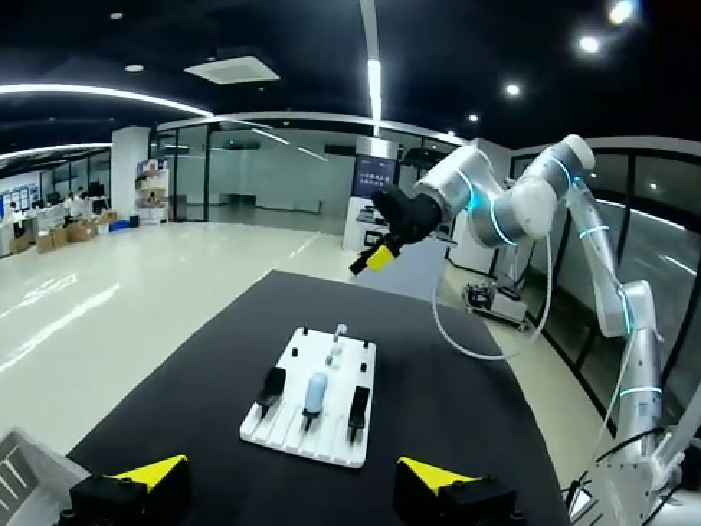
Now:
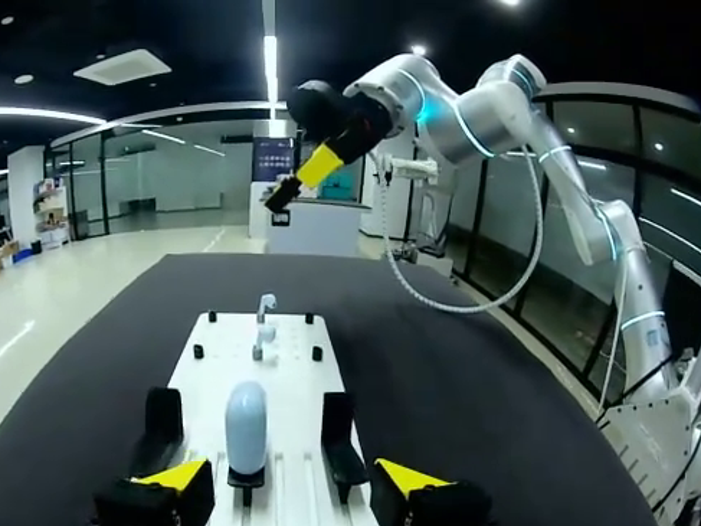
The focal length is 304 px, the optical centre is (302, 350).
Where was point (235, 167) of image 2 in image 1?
[336, 177]
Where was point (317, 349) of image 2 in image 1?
[364, 364]
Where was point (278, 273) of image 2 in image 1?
[357, 303]
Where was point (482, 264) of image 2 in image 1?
[557, 312]
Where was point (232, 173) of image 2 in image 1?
[333, 182]
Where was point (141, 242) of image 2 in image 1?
[237, 234]
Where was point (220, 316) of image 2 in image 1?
[310, 331]
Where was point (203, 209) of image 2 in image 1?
[301, 212]
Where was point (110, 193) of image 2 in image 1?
[212, 183]
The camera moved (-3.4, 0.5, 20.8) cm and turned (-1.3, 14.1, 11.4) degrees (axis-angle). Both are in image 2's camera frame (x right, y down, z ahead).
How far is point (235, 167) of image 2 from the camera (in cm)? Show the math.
In image 1: (336, 177)
Lens distortion: too large to triangulate
Depth ~ 407.8 cm
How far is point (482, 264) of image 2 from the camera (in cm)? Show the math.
In image 1: (557, 312)
Lens distortion: too large to triangulate
Depth ~ 288.4 cm
